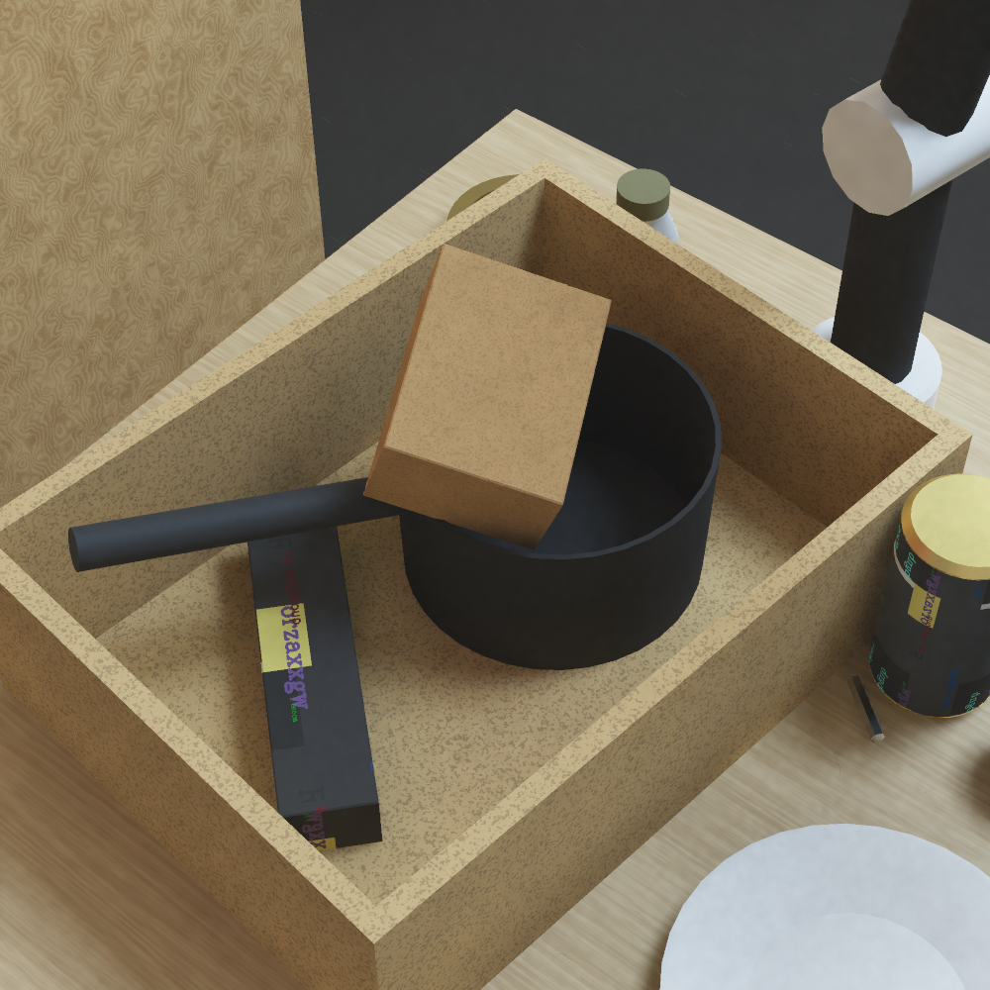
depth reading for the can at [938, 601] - 94.7 centimeters
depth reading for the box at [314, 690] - 98.4 centimeters
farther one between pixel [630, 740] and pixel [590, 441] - pixel [590, 441]
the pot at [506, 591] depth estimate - 98.9 centimeters
